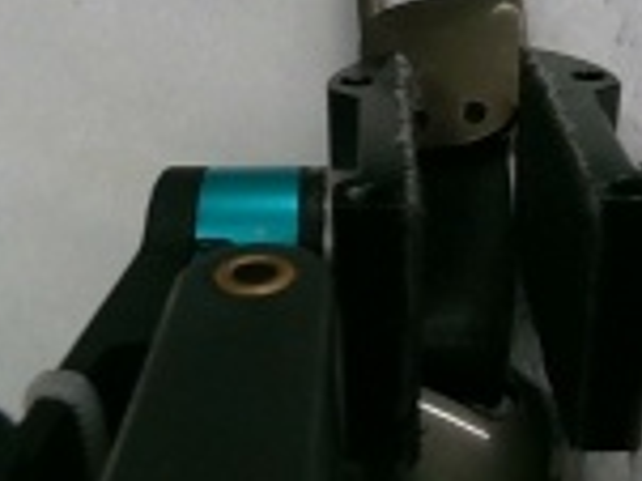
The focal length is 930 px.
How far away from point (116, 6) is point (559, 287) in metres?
0.08

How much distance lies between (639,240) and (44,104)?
0.272 ft

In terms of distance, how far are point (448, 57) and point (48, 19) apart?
0.06m

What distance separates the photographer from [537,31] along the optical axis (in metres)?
0.12

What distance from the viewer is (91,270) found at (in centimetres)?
11.5

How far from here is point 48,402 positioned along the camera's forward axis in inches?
2.61

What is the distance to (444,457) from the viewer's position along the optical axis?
0.264 ft

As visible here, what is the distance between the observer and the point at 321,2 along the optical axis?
122mm

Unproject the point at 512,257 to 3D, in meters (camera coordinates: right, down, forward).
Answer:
(0.019, 0.002, 0.091)

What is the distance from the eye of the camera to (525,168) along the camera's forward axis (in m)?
0.09

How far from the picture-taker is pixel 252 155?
0.382 feet

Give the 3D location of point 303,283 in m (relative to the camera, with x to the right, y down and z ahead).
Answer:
(-0.001, 0.003, 0.070)

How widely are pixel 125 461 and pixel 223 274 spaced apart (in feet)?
0.07

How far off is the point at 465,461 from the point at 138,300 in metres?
0.03

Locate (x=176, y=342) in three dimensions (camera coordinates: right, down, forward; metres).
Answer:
(-0.010, 0.007, 0.064)

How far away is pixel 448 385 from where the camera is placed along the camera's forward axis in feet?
0.28

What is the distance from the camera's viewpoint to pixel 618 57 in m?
0.11
